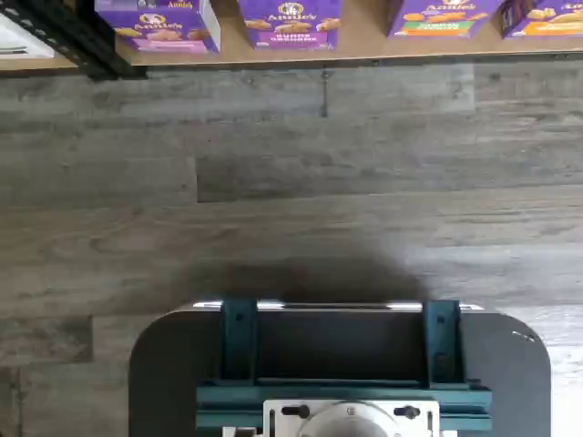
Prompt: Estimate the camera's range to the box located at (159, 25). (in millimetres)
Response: 781 millimeters.

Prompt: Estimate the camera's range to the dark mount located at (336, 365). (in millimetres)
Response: 656 millimeters.

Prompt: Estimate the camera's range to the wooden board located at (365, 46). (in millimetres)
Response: 917 millimeters.

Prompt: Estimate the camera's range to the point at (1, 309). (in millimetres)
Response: 998 millimeters.

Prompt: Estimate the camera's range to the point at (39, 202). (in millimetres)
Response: 1002 millimeters.

